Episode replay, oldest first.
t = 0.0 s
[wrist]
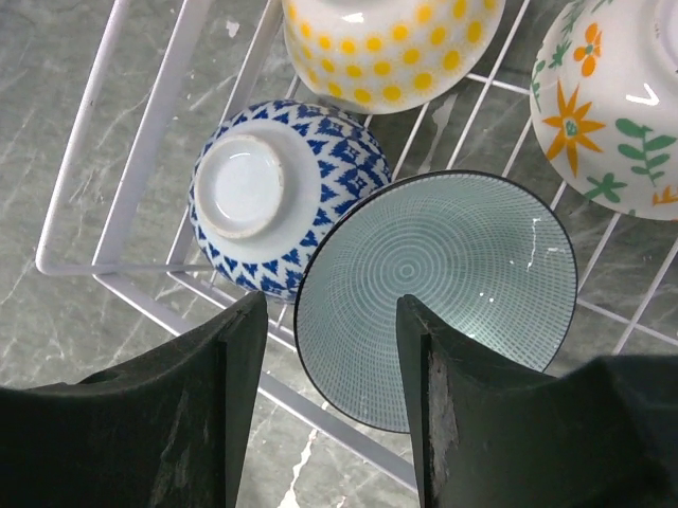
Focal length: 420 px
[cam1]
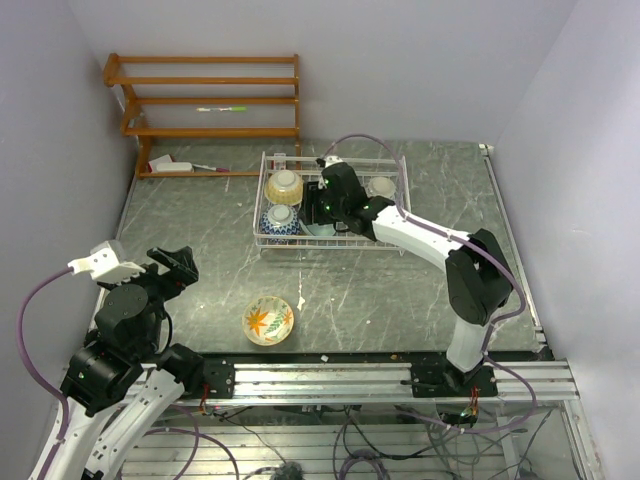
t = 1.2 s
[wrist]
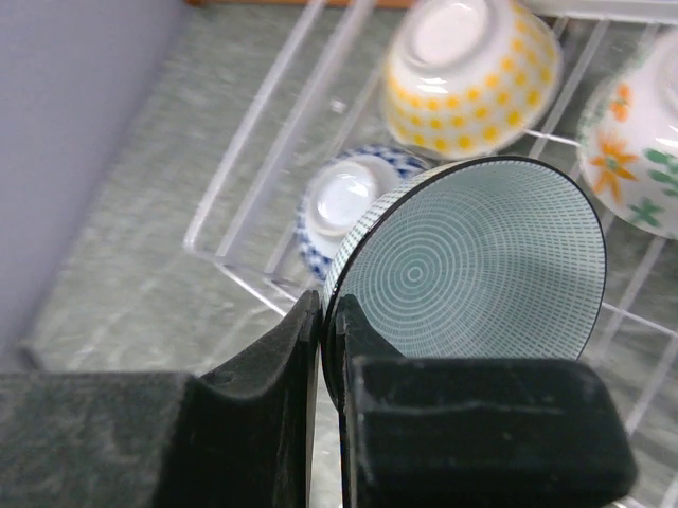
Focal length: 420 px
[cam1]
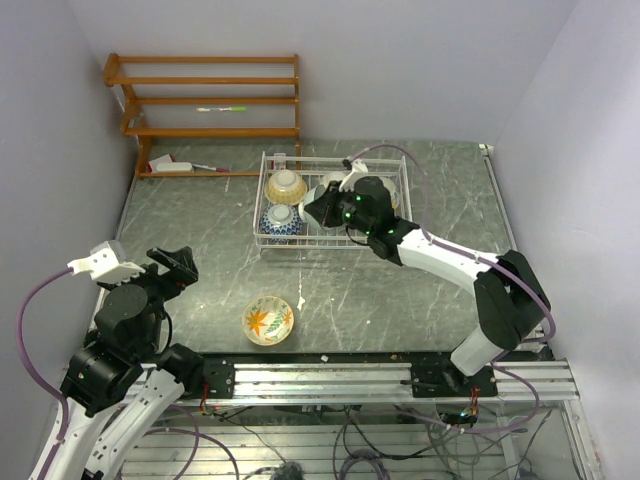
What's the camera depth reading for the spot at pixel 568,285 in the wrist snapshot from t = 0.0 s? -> 157 millimetres
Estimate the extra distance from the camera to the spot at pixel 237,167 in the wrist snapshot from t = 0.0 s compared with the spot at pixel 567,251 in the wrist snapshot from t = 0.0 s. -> 35 millimetres
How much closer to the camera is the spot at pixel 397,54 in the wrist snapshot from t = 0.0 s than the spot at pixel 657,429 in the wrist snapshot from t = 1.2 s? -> 42 millimetres
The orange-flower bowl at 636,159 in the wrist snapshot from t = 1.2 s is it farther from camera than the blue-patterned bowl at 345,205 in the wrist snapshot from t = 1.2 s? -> no
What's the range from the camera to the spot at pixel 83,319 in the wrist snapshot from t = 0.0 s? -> 367 millimetres
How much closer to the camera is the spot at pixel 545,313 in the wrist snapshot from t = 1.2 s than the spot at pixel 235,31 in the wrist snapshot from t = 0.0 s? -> 145 millimetres
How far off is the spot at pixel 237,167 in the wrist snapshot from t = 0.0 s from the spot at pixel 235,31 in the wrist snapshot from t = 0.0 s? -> 180 millimetres
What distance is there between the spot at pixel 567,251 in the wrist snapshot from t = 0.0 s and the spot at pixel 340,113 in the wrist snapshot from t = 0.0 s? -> 128 millimetres
